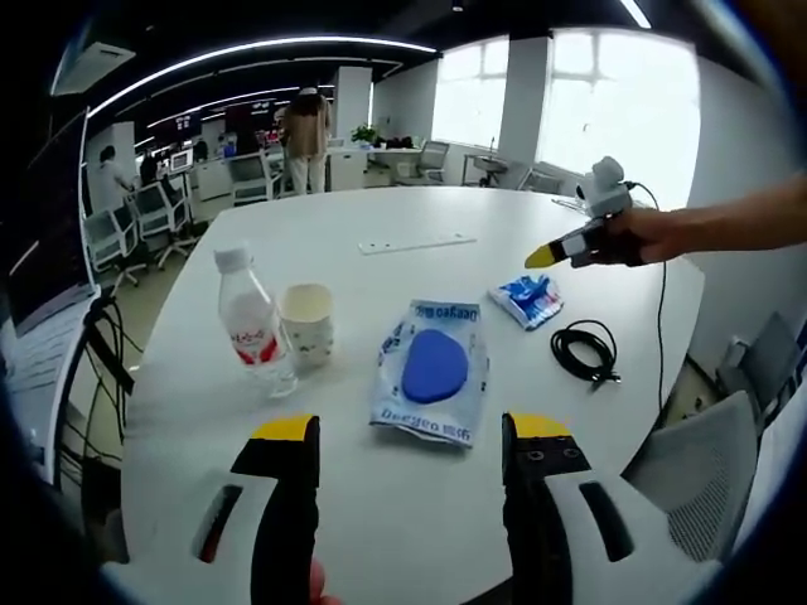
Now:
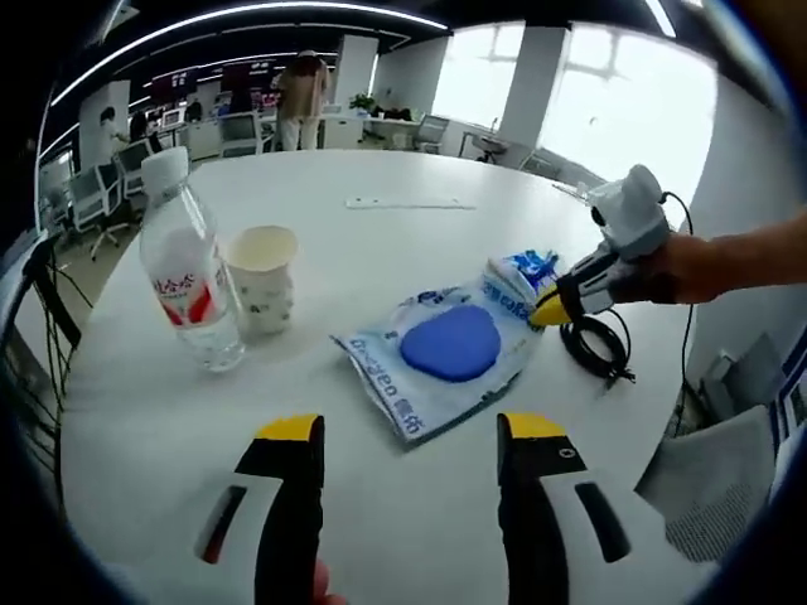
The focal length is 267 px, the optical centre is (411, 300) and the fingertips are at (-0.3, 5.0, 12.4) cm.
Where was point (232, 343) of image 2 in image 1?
[289, 375]
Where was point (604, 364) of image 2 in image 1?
[590, 370]
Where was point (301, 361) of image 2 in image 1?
[342, 385]
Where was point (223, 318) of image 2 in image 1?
[284, 357]
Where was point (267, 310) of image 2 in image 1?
[314, 349]
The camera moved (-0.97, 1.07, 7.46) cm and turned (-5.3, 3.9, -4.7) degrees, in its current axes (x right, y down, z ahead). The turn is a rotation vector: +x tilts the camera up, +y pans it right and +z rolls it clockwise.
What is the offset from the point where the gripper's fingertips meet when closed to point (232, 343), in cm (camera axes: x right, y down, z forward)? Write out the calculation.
Same point in image 1: (289, 375)
Lens distortion: too large to triangulate
Estimated depth ≈ 17.3 cm
Right of the camera ≈ -14.1 cm
Down from the camera ≈ 3.4 cm
From the fingertips = (right, down, depth) - fingertips = (-14.1, 3.4, 17.3) - (-0.3, 5.0, 12.4) = (-13.8, -1.6, 4.9) cm
Is that point where the fingertips would close? no
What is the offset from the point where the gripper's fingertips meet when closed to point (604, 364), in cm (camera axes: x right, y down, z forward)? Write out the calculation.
Same point in image 1: (590, 370)
Lens distortion: too large to triangulate
Estimated depth ≈ 24.7 cm
Right of the camera ≈ 22.7 cm
Down from the camera ≈ 7.6 cm
From the fingertips = (right, down, depth) - fingertips = (22.7, 7.6, 24.7) - (-0.3, 5.0, 12.4) = (23.0, 2.6, 12.3) cm
Is that point where the fingertips would close? no
